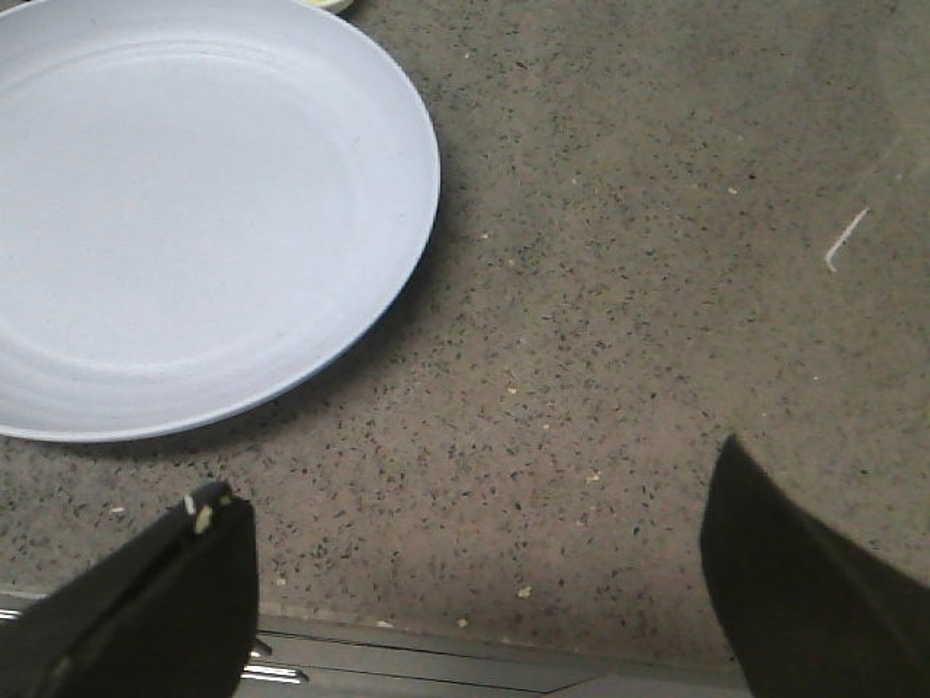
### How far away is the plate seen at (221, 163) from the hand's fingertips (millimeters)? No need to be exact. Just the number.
250

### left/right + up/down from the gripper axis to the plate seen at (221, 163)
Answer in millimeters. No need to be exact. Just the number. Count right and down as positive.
(-109, -29)

